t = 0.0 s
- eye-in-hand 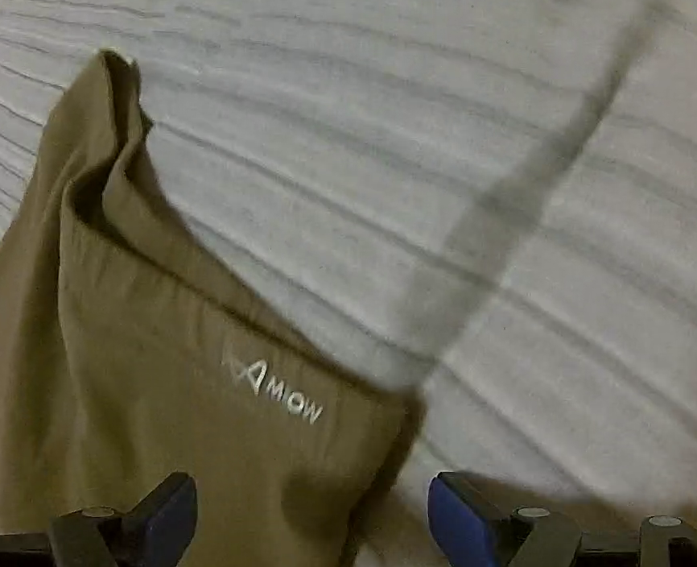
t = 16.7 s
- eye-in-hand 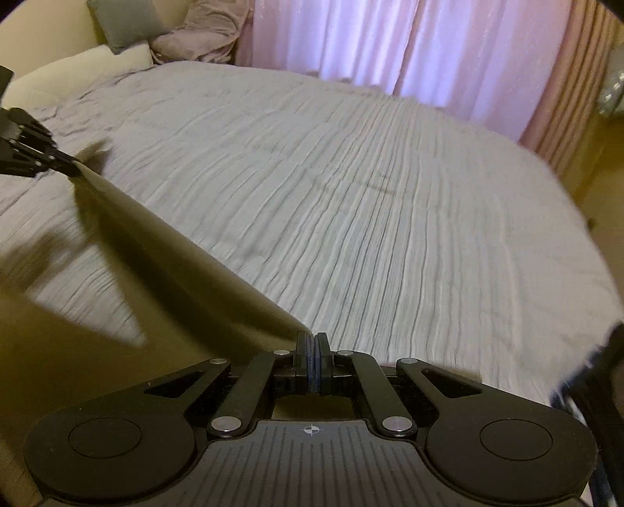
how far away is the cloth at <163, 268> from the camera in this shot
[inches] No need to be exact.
10

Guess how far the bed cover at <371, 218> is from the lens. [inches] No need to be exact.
17

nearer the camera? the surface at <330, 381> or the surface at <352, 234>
surface at <330, 381>

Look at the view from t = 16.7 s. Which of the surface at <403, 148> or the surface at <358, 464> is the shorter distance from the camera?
surface at <358, 464>

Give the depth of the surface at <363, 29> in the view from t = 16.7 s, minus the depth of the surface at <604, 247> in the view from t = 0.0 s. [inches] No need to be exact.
36

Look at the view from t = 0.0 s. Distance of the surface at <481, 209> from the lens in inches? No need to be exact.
7

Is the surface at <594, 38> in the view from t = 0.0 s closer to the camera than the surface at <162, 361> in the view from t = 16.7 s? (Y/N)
Y

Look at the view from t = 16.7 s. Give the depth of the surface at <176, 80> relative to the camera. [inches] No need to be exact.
32

